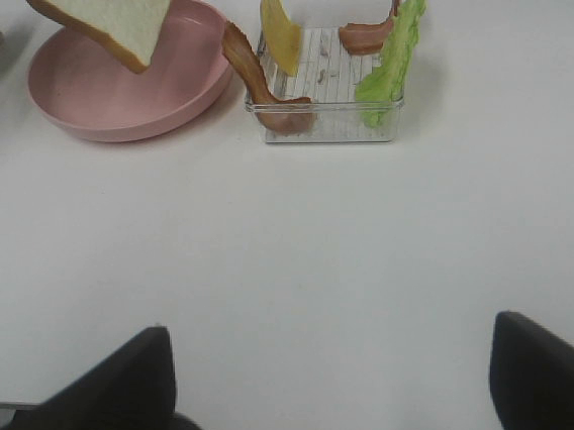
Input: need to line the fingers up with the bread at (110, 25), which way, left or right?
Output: left
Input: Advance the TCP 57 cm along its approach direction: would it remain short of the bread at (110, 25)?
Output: no
